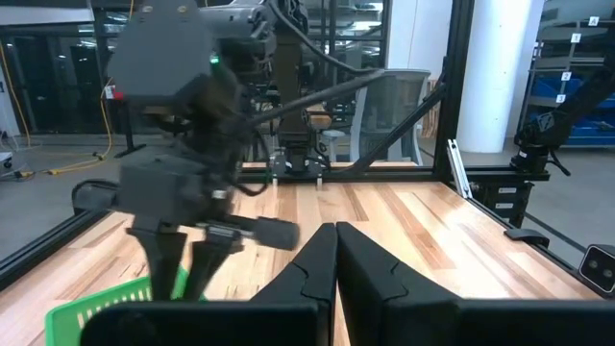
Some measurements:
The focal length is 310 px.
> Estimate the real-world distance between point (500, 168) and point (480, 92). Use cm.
319 centimeters.
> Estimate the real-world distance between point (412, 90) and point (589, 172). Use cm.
341 centimeters.
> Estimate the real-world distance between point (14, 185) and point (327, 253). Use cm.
430 centimeters.
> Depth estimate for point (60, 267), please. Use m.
0.42 meters.
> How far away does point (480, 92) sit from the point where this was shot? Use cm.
353 centimeters.
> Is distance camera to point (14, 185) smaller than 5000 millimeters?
Yes.
